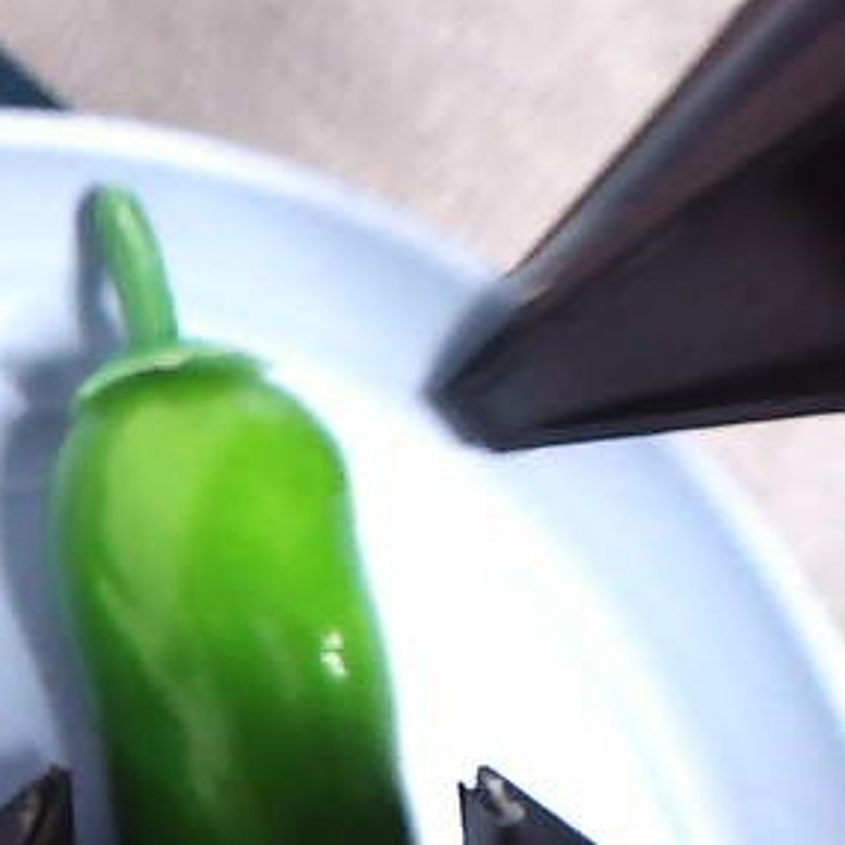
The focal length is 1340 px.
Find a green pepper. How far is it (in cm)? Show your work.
Pixel: (220, 615)
Edge pixels: (104, 751), (390, 696)
Span in the image = √((390 - 104)² + (751 - 696)²) = 291 px
Real span ≈ 3.0 cm
Distance = focal length × real span / span in the image = 1340 × 3.0 / 291 = 13.8 cm
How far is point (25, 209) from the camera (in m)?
0.156
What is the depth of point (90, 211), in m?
0.158
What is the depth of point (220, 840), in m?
0.133
